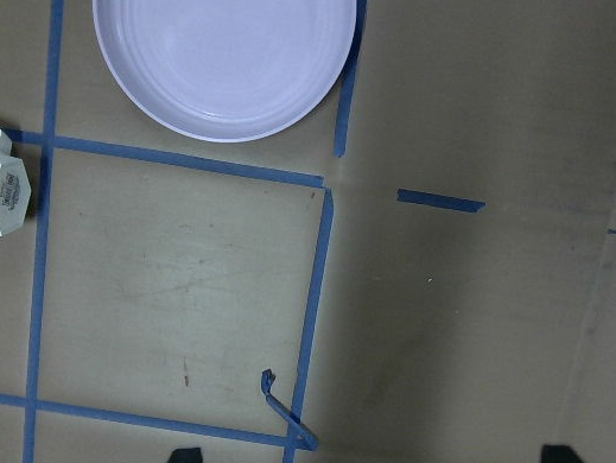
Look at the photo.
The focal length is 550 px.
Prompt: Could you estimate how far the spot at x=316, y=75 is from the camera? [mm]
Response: 437

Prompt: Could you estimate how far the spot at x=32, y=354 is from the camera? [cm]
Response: 50.1

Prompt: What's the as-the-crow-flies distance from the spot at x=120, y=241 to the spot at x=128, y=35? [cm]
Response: 16.8

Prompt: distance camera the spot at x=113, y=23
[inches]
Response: 17.3

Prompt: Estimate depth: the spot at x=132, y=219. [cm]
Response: 47.7

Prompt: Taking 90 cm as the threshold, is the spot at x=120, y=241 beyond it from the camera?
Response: No.

